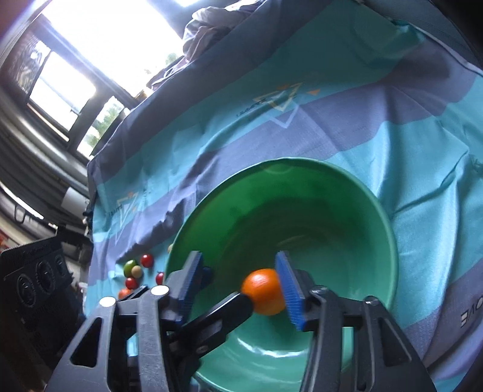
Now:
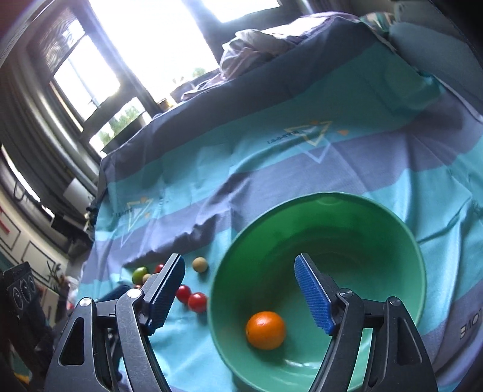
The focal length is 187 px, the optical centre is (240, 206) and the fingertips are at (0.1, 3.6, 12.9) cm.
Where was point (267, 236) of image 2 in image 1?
[223, 214]
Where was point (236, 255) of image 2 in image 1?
[190, 238]
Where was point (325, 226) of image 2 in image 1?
[285, 196]
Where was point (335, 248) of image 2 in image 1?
[299, 220]
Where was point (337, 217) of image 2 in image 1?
[294, 186]
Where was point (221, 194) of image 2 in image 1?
[191, 177]
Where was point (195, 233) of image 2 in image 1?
[168, 221]
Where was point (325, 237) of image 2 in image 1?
[287, 209]
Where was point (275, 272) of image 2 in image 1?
[237, 251]
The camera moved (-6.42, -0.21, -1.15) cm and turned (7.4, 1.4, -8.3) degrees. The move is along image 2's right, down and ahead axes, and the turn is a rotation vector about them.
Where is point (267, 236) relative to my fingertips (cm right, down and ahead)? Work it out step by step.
In image 1: (223, 214)
Lens distortion: small
Corrected for the turn = (223, 214) rotated by (-7.4, -1.4, 8.3) degrees = (215, 236)
Shift in x = 215 − 267 = -52 px
Pixels from centre = 215 − 240 = -25 px
Depth = (focal length × move right − pixels from centre × move ahead) ÷ shift = (187 × (-6.42) − (-25) × (-1.15)) ÷ (-52) = (-1200.54 − 28.75) ÷ (-52) = -1229.29 ÷ (-52) = 23.6 cm
Right of the camera = (x − centre x) × depth ÷ focal length = (267 − 240) × 23.6 ÷ 187 = 3.4 cm
Down from the camera = (y − centre y) × depth ÷ focal length = (236 − 206) × 23.6 ÷ 187 = 3.8 cm
From the fingertips = (right, down, depth) − fingertips = (3.4, 3.8, 23.6) − (0.1, 3.6, 12.9) = (3.3, 0.2, 10.7) cm
If I closed now, would that point be between the fingertips? no
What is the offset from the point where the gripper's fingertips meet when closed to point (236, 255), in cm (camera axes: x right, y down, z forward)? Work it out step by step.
In image 1: (190, 238)
Lens distortion: small
Corrected for the turn = (190, 238) rotated by (-7.4, -1.4, 8.3) degrees = (178, 256)
Shift in x = 178 − 236 = -58 px
Pixels from centre = 178 − 240 = -62 px
Depth = (focal length × move right − pixels from centre × move ahead) ÷ shift = (187 × (-6.42) − (-62) × (-1.15)) ÷ (-58) = (-1200.54 − 71.3) ÷ (-58) = -1271.84 ÷ (-58) = 21.9 cm
Right of the camera ≈ -0.5 cm
Down from the camera ≈ 5.9 cm
From the fingertips = (right, down, depth) − fingertips = (-0.5, 5.9, 21.9) − (0.1, 3.6, 12.9) = (-0.6, 2.3, 9.0) cm
If I closed now, would that point be between the fingertips? no
